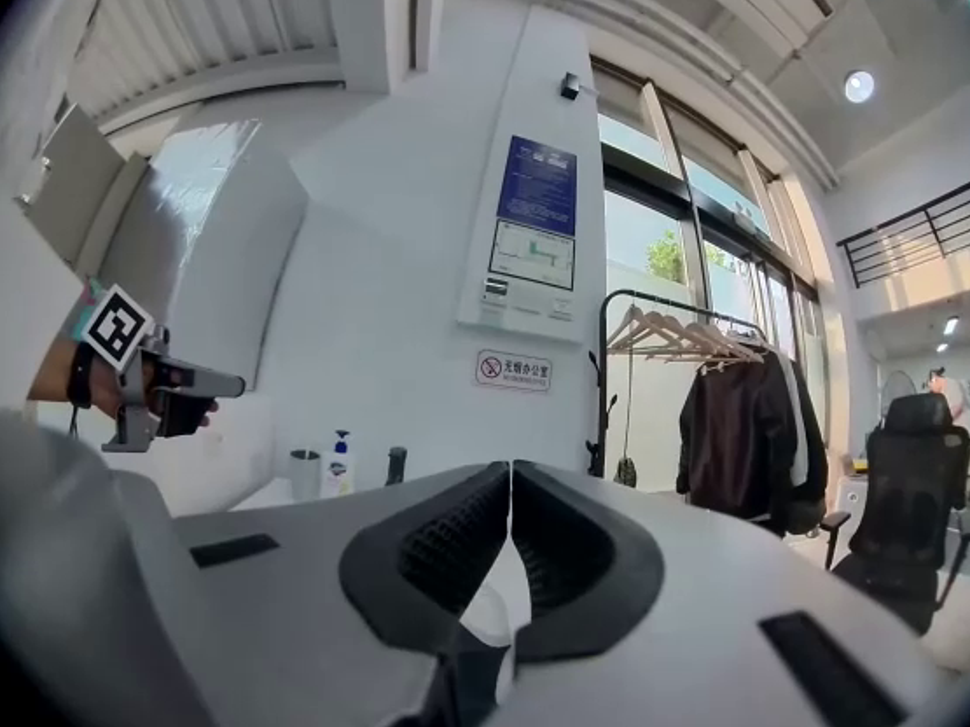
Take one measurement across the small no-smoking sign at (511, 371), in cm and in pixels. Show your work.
Physical size ≈ 24.4 cm
Endpoints: (475, 366), (549, 377)
Size in the image = √((549 - 475)² + (377 - 366)²) = 75 px
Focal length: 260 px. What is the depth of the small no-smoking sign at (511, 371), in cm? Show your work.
Distance from the camera = focal length · physical size / size in the image = 260 · 24.4 / 75 = 84.6 cm
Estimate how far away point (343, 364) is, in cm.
69.5
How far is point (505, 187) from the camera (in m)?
0.919
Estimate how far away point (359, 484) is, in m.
0.628
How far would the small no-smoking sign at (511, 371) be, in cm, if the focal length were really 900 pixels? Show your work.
Distance from the camera = focal length · physical size / size in the image = 900 · 24.4 / 75 = 292.8 cm
